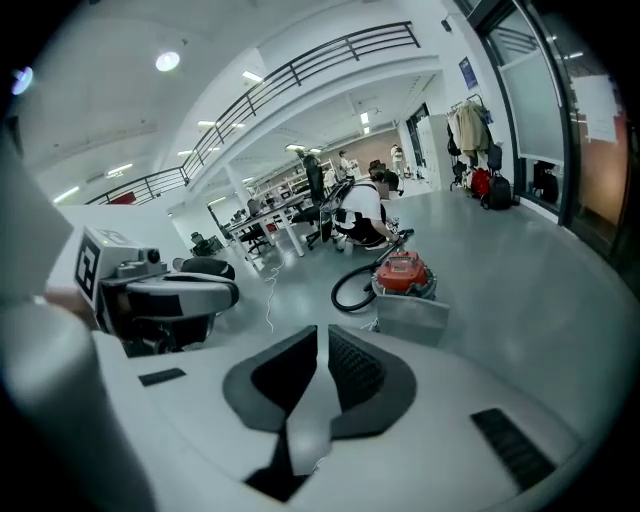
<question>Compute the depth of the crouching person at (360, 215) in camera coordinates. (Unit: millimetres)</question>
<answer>Looks like 1454 millimetres.</answer>
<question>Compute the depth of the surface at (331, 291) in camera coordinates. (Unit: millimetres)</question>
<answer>Looks like 1355 millimetres.</answer>
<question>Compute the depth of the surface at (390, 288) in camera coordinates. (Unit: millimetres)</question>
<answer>Looks like 640 millimetres.</answer>
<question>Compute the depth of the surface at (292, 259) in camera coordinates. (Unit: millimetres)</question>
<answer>Looks like 2238 millimetres.</answer>
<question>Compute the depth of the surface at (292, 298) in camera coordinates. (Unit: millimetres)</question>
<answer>Looks like 1462 millimetres.</answer>
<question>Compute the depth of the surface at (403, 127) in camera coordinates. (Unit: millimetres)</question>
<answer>Looks like 5360 millimetres.</answer>
